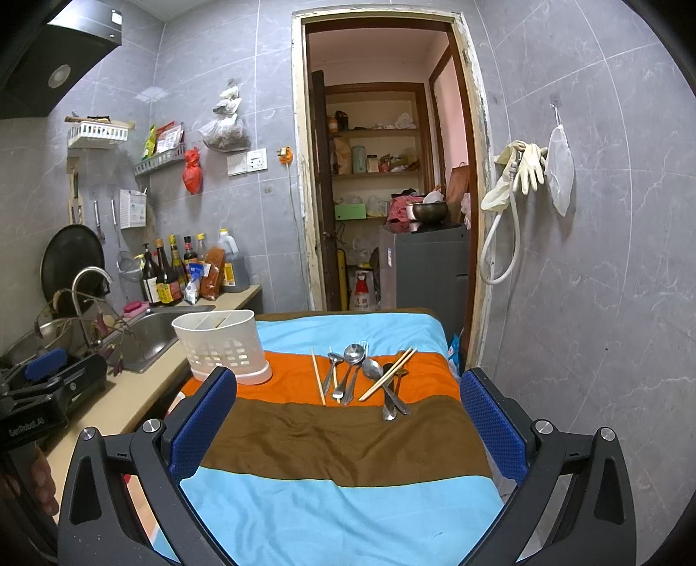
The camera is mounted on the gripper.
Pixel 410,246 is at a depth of 134.4 cm.
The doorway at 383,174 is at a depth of 213.7 cm.
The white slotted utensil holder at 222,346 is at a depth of 43.0 cm.
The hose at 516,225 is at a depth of 79.3 cm.
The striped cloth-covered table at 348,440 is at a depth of 32.5 cm.
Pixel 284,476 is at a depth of 26.9 cm.
